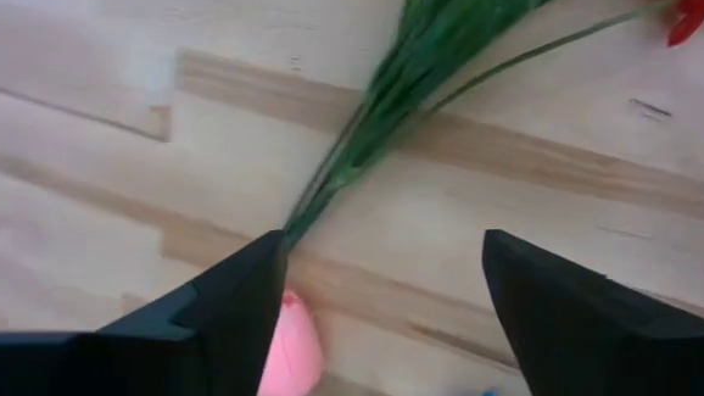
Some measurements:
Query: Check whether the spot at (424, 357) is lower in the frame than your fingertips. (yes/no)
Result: Yes.
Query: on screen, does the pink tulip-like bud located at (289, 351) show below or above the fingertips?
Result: In the photo, the pink tulip-like bud located at (289, 351) is below the fingertips.
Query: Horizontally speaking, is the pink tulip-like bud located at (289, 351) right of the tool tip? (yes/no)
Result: No.
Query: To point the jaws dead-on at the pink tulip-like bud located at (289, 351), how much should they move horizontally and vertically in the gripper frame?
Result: You'd move 4 cm to the left and 7 cm down.
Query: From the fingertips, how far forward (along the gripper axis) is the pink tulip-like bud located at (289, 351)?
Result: 3 cm more.
